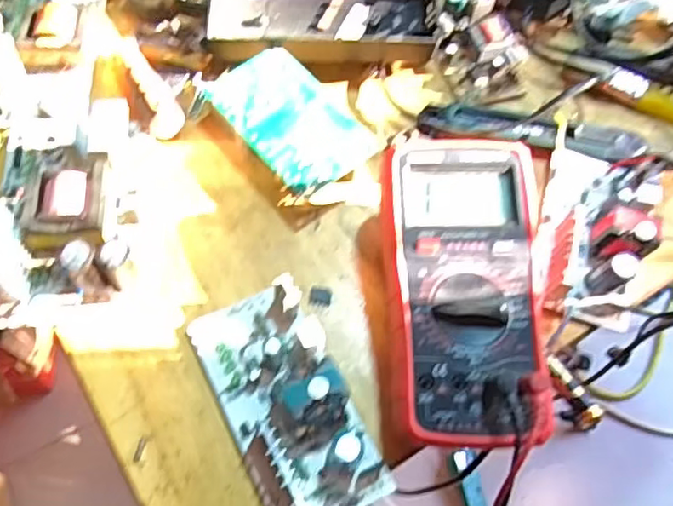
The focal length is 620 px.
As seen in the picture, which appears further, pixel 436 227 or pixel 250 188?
pixel 250 188

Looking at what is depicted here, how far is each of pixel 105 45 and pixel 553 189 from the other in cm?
37.3

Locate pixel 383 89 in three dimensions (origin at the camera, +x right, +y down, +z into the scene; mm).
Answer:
(36, -130, 494)

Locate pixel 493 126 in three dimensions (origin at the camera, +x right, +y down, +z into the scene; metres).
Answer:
(0.118, -0.096, 0.481)

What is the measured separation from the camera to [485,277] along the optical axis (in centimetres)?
37.3

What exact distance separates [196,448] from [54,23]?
1.128 feet

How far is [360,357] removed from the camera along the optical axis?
0.401 metres

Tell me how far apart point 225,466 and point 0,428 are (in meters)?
0.685

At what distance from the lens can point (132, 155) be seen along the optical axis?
0.451m

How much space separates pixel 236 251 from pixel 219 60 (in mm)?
171

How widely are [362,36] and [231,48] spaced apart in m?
0.107

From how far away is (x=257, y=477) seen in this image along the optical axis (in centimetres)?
35.6

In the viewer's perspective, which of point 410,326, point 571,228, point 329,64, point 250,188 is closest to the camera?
point 410,326

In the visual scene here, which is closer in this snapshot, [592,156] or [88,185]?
[88,185]

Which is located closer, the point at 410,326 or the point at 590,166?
the point at 410,326

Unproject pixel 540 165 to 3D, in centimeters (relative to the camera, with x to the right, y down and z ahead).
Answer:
(15.2, -6.5, 47.9)

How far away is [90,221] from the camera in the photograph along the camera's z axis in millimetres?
381

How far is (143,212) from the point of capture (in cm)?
42.7

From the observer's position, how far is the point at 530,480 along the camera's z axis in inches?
34.90

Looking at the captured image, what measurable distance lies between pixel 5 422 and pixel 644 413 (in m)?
0.947

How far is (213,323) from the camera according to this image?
398 millimetres

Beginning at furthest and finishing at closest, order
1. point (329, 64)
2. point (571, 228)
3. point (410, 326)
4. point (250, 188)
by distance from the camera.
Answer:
point (329, 64), point (250, 188), point (571, 228), point (410, 326)

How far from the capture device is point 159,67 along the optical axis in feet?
1.616
